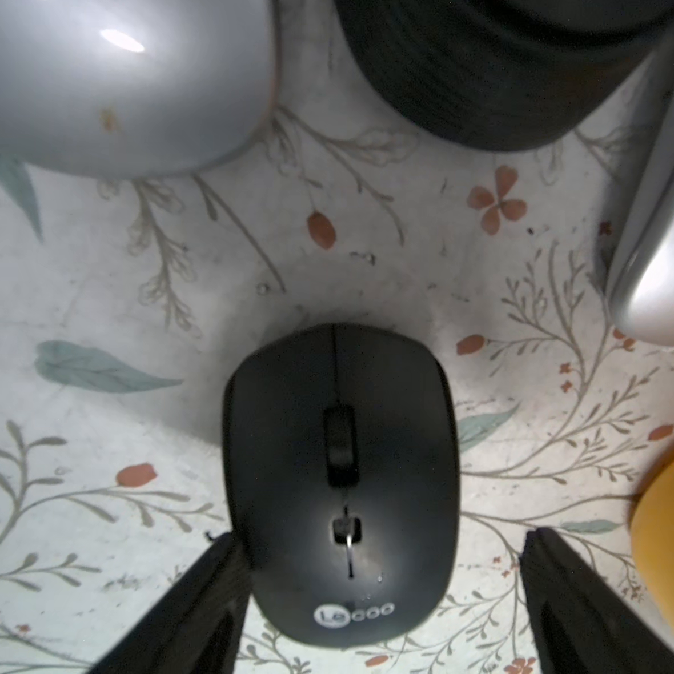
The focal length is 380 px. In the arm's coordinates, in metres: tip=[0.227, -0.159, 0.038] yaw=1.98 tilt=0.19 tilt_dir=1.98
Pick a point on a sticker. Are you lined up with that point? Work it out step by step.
Sticker: at (332, 615)
Where the gripper would land: (381, 548)
Error right in the picture ≈ -0.013 m
Error up in the picture ≈ -0.007 m
Picture right, in the arm's axes = (cos(yaw), sin(yaw)) = (cos(1.98), sin(1.98)) = (-0.398, 0.917)
Picture up, in the arm's axes = (-sin(yaw), cos(yaw)) = (-0.917, -0.398)
Move = error right × picture right + error up × picture up = -0.013 × (-0.398, 0.917) + (-0.007) × (-0.917, -0.398) = (0.012, -0.009) m
New position = tip + move = (0.227, -0.159) + (0.012, -0.009) = (0.239, -0.168) m
Length of the move = √(0.012² + (-0.009)²) = 0.015 m
Lined up (within 0.02 m)? 0.015 < 0.02, so yes
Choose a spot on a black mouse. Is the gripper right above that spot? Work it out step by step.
Black mouse: at (339, 420)
Where the gripper would land: (381, 548)
Error right in the picture ≈ -0.009 m
Error up in the picture ≈ 0.035 m
Picture right, in the arm's axes = (cos(yaw), sin(yaw)) = (cos(1.98), sin(1.98)) = (-0.398, 0.917)
Picture up, in the arm's axes = (-sin(yaw), cos(yaw)) = (-0.917, -0.398)
Move = error right × picture right + error up × picture up = -0.009 × (-0.398, 0.917) + 0.035 × (-0.917, -0.398) = (-0.029, -0.022) m
New position = tip + move = (0.227, -0.159) + (-0.029, -0.022) = (0.198, -0.181) m
Length of the move = √((-0.029)² + (-0.022)²) = 0.036 m
Lined up (within 0.02 m)? 0.036 ≥ 0.02, so no
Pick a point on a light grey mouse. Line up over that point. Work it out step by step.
Light grey mouse: at (107, 82)
Where the gripper would land: (381, 548)
Error right in the picture ≈ -0.039 m
Error up in the picture ≈ 0.093 m
Picture right, in the arm's axes = (cos(yaw), sin(yaw)) = (cos(1.98), sin(1.98)) = (-0.398, 0.917)
Picture up, in the arm's axes = (-sin(yaw), cos(yaw)) = (-0.917, -0.398)
Move = error right × picture right + error up × picture up = -0.039 × (-0.398, 0.917) + 0.093 × (-0.917, -0.398) = (-0.070, -0.073) m
New position = tip + move = (0.227, -0.159) + (-0.070, -0.073) = (0.157, -0.232) m
Length of the move = √((-0.070)² + (-0.073)²) = 0.101 m
Already lined up (within 0.02 m)? 0.101 ≥ 0.02, so no
